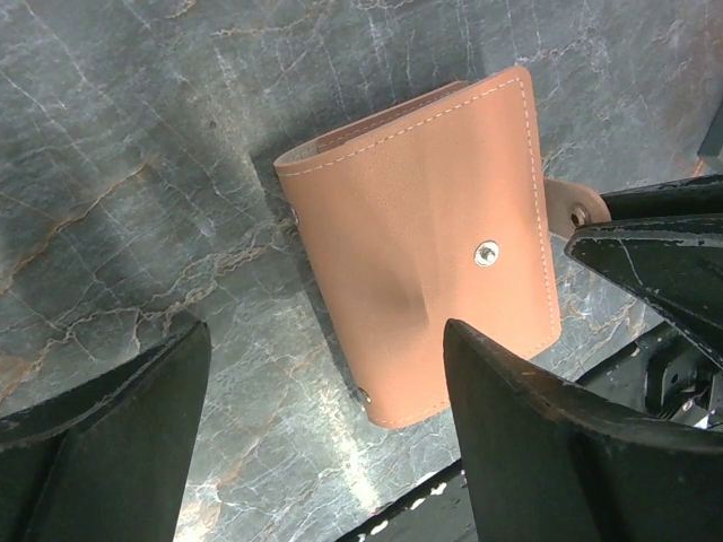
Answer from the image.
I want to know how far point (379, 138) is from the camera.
13.1 cm
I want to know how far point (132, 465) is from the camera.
8.8 cm
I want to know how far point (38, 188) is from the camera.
11.6 cm
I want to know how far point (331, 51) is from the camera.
14.2 cm
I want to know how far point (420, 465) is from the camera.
22.0 cm
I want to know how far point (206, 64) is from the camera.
12.7 cm
